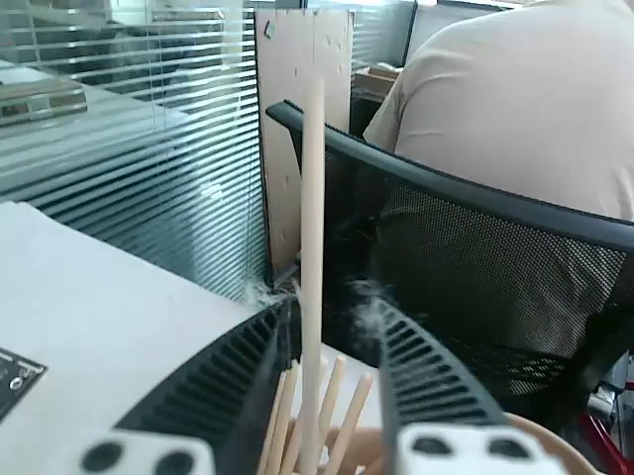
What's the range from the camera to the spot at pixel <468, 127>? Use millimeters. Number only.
611
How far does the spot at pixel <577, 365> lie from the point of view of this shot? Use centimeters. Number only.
58.4
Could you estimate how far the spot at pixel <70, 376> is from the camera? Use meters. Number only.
0.392
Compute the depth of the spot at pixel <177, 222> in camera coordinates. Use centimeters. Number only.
100.1
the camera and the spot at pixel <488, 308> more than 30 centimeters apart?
Yes.
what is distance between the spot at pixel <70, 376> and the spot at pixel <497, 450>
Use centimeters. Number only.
41.4
